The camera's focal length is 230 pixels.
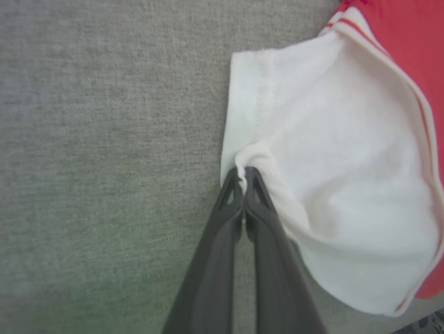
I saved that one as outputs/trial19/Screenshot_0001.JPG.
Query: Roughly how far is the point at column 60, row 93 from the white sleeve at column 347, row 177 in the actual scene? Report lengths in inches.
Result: 5.1
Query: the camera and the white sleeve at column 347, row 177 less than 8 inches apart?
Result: Yes.
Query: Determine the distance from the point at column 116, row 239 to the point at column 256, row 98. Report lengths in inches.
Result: 3.2
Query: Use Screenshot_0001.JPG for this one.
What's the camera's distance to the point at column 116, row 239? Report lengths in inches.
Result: 3.6
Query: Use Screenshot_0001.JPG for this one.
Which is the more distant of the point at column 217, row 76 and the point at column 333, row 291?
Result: point at column 333, row 291
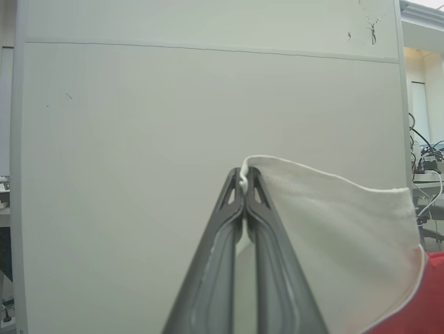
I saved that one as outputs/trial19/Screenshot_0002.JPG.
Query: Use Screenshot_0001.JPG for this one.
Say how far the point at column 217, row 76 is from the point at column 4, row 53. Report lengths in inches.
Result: 3.0
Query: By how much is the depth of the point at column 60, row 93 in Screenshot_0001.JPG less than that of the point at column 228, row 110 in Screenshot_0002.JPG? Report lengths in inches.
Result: 20.1
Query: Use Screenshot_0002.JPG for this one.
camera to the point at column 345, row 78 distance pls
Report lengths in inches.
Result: 25.0
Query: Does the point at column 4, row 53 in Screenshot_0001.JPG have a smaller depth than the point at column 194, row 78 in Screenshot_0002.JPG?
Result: Yes.
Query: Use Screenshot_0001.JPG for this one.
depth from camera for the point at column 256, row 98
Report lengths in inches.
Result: 3.8
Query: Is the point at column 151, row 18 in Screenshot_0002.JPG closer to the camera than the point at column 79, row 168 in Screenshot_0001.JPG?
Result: No.
